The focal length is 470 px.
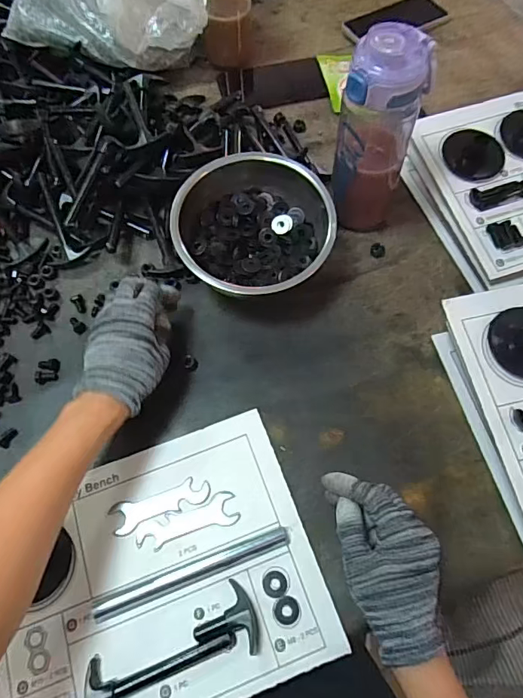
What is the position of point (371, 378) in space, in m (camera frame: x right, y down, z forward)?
(0.117, 0.031, 0.495)

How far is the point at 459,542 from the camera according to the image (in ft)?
1.40

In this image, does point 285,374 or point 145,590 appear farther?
point 285,374

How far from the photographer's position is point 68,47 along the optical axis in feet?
2.16

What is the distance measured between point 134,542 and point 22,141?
0.50 m

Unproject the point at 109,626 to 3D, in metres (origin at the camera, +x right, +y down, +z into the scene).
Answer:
(-0.131, 0.239, 0.401)

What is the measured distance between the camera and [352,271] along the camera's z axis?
54.8 centimetres

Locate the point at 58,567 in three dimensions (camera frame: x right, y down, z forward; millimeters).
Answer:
(-181, 196, 416)

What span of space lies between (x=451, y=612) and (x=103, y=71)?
1172mm

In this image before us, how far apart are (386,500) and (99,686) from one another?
0.28 meters

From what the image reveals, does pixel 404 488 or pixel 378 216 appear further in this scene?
pixel 378 216

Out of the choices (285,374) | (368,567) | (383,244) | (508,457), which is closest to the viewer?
(368,567)

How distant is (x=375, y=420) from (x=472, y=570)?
157 millimetres

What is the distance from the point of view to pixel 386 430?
47.1cm

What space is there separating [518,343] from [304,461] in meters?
0.23

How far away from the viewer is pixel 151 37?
2.052ft

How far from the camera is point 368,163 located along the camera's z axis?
501 mm

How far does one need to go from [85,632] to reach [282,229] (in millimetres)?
449

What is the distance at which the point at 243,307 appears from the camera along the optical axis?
526mm

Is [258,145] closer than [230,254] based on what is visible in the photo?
No

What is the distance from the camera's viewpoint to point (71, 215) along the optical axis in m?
0.55

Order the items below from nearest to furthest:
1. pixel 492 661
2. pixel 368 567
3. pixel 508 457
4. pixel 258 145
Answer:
pixel 368 567
pixel 508 457
pixel 258 145
pixel 492 661

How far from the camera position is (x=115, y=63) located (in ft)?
2.18
